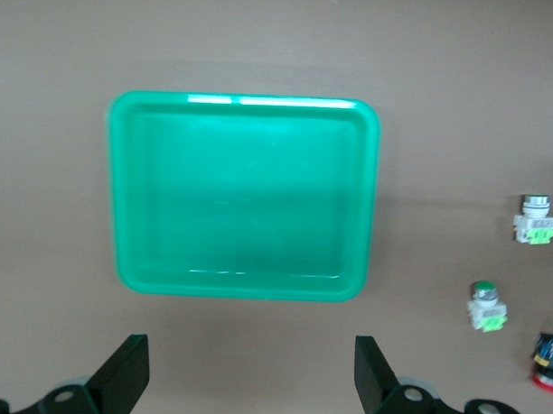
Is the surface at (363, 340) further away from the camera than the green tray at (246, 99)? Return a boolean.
false
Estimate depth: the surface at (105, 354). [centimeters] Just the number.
52.5
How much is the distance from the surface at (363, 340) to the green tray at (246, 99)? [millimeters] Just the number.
350
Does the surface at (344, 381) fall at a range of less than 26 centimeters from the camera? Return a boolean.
false
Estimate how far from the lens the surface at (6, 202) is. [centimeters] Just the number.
47.9
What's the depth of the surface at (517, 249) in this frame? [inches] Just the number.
19.1
